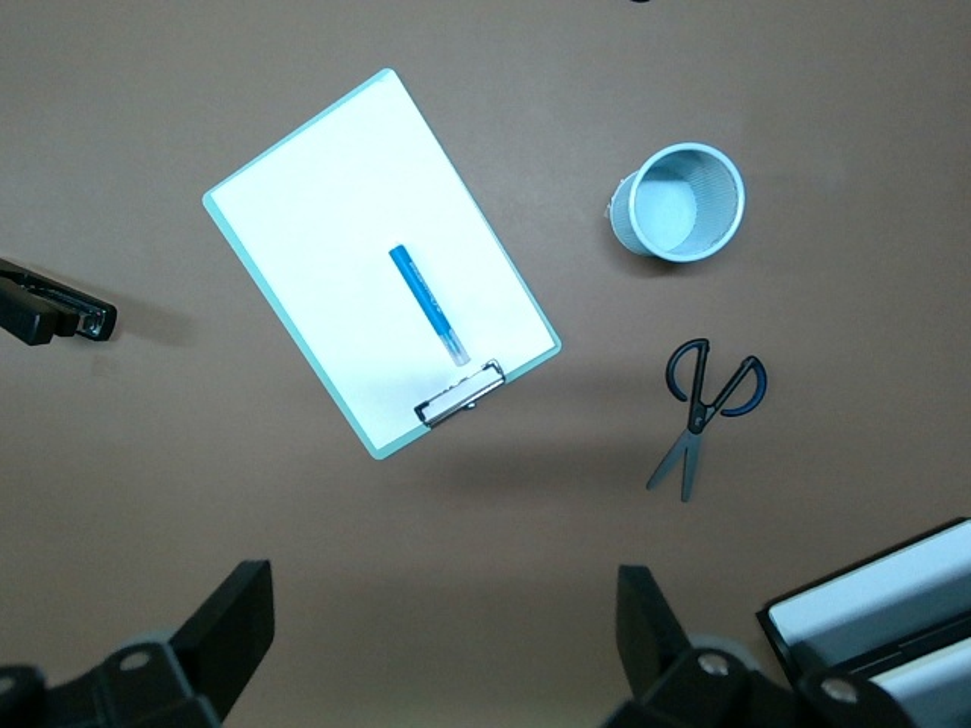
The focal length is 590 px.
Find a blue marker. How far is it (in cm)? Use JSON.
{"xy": [405, 266], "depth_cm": 55.1}
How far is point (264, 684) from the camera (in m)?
0.644
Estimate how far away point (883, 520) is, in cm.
58.5
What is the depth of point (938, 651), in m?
0.484
